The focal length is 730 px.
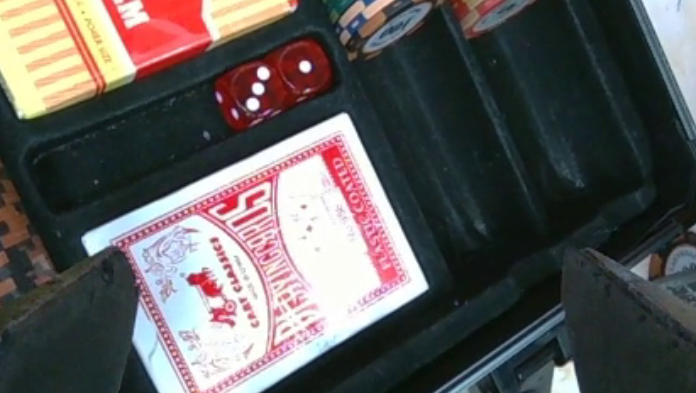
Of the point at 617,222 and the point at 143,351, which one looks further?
the point at 617,222

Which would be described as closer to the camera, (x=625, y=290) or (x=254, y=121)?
(x=625, y=290)

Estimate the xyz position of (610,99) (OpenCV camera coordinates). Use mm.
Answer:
(98, -36, 271)

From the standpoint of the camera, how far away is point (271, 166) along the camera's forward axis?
0.743 ft

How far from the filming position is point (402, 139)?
0.867 feet

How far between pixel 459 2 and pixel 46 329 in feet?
0.626

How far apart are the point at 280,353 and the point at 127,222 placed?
60mm

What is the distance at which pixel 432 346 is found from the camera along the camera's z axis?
22.8 cm

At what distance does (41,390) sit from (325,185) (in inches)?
5.40

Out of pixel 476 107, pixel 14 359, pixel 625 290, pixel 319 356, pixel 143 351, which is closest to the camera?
pixel 14 359

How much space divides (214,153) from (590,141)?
0.483 ft

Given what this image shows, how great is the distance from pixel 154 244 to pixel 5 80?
0.060 m

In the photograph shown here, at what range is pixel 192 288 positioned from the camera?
213mm

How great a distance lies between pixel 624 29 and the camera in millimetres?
265

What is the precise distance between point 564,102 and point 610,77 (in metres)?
0.020

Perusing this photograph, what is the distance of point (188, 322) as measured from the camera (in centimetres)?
21.2

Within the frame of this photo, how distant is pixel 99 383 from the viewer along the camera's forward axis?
128 mm

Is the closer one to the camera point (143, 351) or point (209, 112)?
point (143, 351)

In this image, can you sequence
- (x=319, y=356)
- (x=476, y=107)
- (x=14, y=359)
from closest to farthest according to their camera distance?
(x=14, y=359)
(x=319, y=356)
(x=476, y=107)

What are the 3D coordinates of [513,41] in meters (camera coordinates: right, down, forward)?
(0.065, -0.061, 0.286)

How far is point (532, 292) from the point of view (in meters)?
0.243

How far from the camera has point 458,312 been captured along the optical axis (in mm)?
233

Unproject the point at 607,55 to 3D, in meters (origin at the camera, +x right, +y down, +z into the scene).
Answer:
(0.097, -0.053, 0.271)
